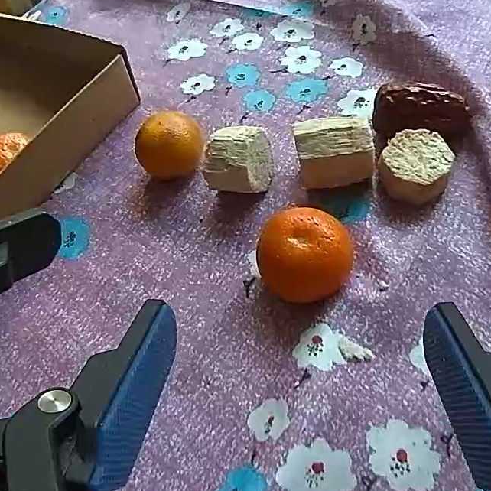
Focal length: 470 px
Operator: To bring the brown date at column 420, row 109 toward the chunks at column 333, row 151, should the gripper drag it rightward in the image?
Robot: no
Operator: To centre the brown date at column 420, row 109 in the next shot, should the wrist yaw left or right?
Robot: right
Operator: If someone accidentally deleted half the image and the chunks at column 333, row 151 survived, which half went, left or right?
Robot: left
